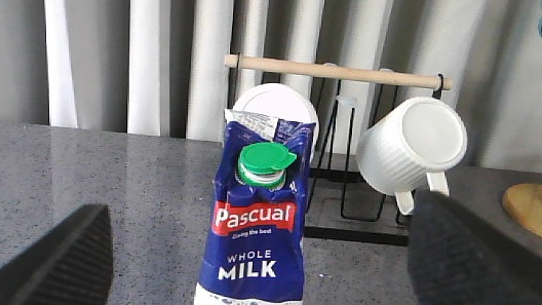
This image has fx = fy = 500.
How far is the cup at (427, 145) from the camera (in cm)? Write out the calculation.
Actual span ~ 11.3 cm
Edge pixels: (375, 187), (461, 120)
Span in pixels = sqrt((461 - 375)**2 + (187 - 120)**2) = 109 px
Distance from the camera = focal length * actual span / span in pixels = 500 * 11.3 / 109 = 51.8 cm
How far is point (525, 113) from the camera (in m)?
0.728
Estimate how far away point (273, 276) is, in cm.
30.9
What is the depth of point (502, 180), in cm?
72.3
